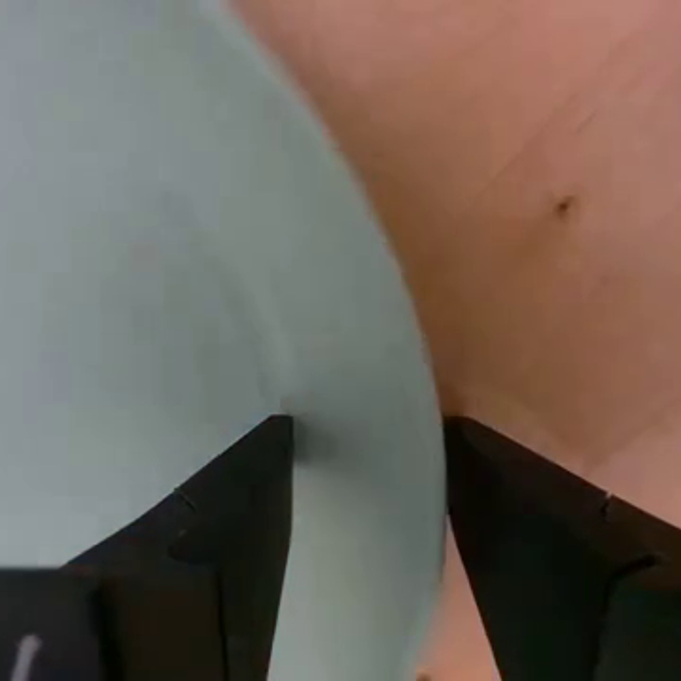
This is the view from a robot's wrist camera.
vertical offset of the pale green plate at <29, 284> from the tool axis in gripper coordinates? Shift 0.029 metres up.
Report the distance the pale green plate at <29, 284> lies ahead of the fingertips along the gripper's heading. I'd say 0.009 metres.
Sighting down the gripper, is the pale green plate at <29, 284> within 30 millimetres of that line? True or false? false
